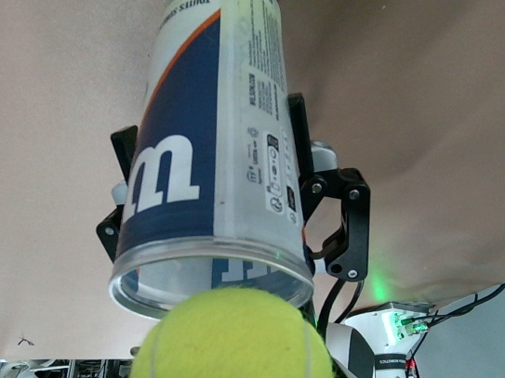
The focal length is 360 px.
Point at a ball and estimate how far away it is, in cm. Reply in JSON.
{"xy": [232, 369], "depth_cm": 10.6}
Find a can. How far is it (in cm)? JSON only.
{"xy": [216, 149], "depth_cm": 13.9}
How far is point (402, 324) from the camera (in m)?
0.87
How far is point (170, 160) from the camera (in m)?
0.14
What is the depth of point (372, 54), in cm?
28.4
